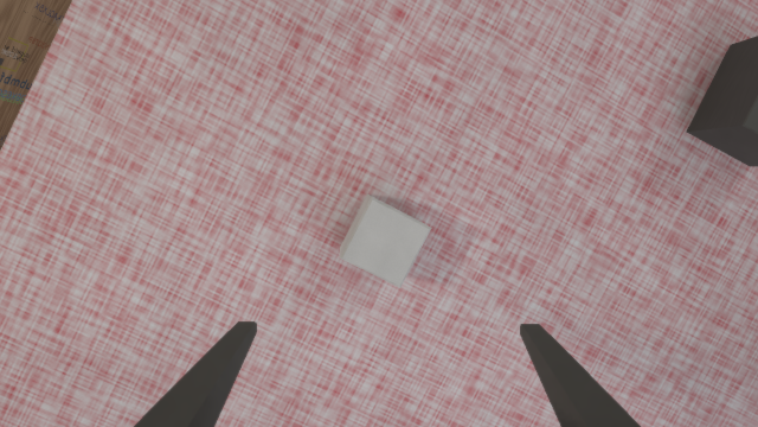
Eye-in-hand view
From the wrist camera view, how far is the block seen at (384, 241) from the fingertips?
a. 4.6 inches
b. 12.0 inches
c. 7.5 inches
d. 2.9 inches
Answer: a.
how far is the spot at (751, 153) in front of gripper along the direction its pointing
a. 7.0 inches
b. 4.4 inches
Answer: a.
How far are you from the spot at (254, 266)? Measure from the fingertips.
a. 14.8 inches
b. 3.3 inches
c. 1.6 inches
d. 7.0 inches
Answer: d.
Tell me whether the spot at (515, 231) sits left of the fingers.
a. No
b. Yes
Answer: a.
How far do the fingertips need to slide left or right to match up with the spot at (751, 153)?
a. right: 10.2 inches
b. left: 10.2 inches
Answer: a.
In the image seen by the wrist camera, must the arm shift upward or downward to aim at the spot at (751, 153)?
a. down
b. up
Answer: b.
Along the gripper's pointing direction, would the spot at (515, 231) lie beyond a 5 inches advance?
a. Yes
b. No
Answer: a.
